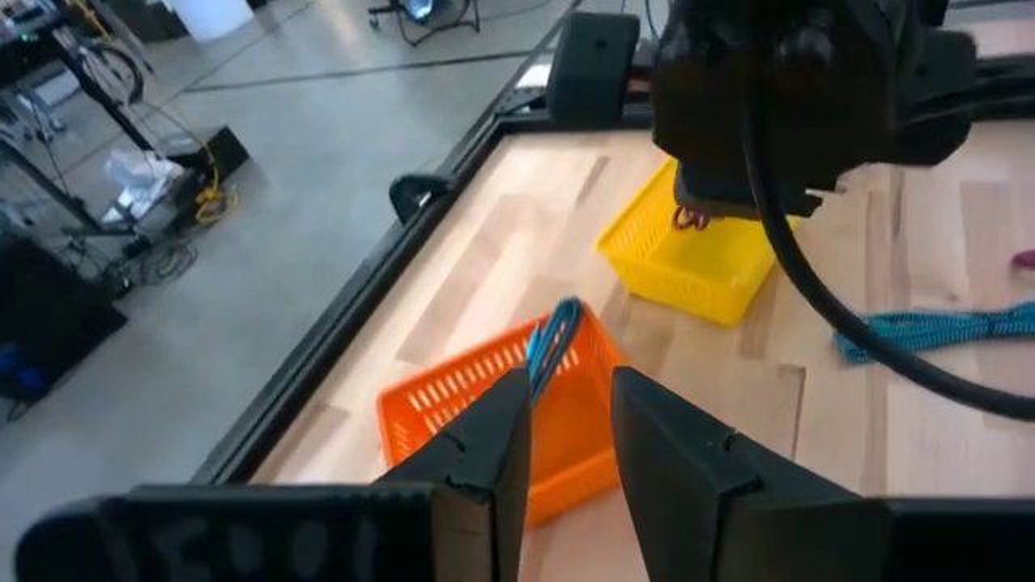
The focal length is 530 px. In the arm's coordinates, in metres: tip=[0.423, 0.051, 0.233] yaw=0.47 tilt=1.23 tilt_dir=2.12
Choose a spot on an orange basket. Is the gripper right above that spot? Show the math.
Orange basket: at (570, 430)
Where the gripper would land: below the image
Gap right in the image ≈ -0.029 m
Gap up in the image ≈ 0.138 m
Image right, in the arm's axes = (cos(yaw), sin(yaw)) = (cos(0.47), sin(0.47)) = (0.892, 0.453)
Image up, in the arm's axes = (-sin(yaw), cos(yaw)) = (-0.453, 0.892)
Move = gap right * image right + gap up * image up = -0.029 * (0.892, 0.453) + 0.138 * (-0.453, 0.892) = (-0.088, 0.110) m
Goal = tip + move = (0.423, 0.051) + (-0.088, 0.110) = (0.335, 0.161) m
Length of the move = sqrt((-0.088)^2 + 0.110^2) = 0.141 m
Lined up (within 0.02 m)? 0.141 >= 0.02, so no
